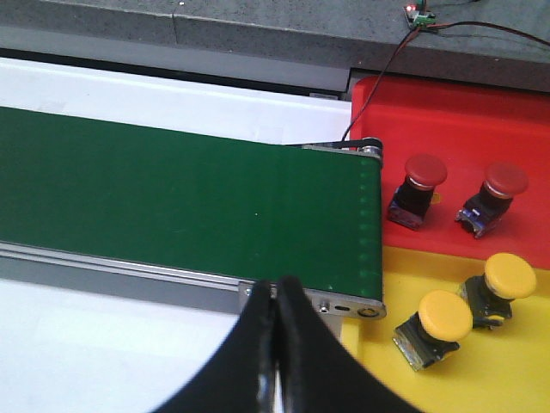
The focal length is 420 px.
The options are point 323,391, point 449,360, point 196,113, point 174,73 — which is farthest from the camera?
point 174,73

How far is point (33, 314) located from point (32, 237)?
0.263 feet

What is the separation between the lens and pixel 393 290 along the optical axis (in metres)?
0.394

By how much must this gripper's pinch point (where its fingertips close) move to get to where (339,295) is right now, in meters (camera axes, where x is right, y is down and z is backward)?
(0.046, 0.042, -0.199)

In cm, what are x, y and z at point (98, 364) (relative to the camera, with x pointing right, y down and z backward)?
(-14.8, 13.7, -35.0)

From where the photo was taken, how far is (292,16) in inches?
20.16

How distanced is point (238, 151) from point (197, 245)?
0.357 feet

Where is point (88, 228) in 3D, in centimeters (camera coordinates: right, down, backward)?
(-15.5, 2.5, -34.8)

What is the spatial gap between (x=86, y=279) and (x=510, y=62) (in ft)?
1.637

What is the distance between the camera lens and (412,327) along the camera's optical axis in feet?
1.090

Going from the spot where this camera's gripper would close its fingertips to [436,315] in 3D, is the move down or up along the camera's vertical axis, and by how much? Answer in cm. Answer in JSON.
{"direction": "down", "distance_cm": 5.2}

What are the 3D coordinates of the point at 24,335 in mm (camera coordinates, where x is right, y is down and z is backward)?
(-217, 118, -363)

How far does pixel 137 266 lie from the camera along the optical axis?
33.1 cm

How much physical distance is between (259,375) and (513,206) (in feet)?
1.526

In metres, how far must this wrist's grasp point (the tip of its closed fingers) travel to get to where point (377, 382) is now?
0.052

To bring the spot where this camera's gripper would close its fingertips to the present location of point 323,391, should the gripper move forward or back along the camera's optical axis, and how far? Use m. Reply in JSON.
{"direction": "back", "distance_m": 0.052}

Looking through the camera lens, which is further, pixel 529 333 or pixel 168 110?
pixel 168 110

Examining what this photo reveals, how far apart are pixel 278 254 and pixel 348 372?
10.56 inches

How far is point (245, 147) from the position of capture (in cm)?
40.9

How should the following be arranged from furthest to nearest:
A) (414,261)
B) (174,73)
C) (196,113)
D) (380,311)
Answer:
(174,73) > (196,113) > (414,261) > (380,311)

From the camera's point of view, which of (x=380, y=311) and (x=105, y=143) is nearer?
(x=380, y=311)

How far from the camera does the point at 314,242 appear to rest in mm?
346

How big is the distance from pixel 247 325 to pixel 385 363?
303 millimetres

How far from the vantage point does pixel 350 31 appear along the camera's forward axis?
49.6cm

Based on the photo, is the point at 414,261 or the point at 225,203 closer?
the point at 225,203

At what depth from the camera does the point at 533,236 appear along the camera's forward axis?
43.4 centimetres

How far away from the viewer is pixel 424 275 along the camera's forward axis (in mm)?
402
